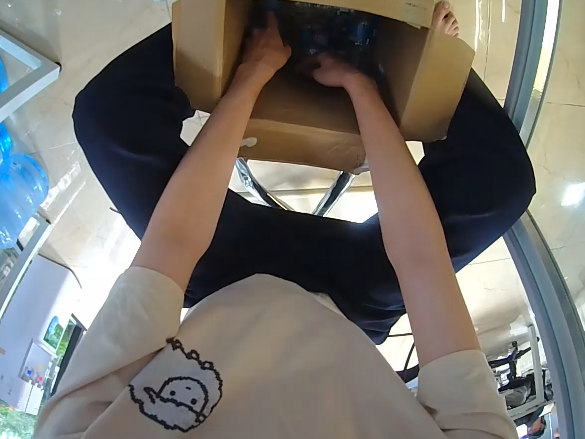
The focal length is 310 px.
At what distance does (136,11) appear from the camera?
0.551 m

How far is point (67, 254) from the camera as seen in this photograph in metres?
1.347

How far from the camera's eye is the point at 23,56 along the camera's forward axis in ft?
1.833

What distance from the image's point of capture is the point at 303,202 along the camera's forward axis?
0.981 m

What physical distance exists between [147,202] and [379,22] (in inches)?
20.73

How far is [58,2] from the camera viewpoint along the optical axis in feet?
1.597

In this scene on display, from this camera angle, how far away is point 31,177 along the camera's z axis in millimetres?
891

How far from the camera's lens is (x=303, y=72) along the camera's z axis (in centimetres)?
50.3

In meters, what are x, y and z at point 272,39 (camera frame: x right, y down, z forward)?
(-0.030, -0.277, 0.411)

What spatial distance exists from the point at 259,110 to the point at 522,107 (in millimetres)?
384

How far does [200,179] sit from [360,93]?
0.243 m

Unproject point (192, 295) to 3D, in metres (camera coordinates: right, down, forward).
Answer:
(-0.155, 0.122, 0.452)

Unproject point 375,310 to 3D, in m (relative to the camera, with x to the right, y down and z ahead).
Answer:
(0.127, 0.142, 0.442)

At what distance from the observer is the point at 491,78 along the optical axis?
0.620 meters

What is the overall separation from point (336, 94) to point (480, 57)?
0.482 m

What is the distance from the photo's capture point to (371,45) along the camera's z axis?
1.724ft
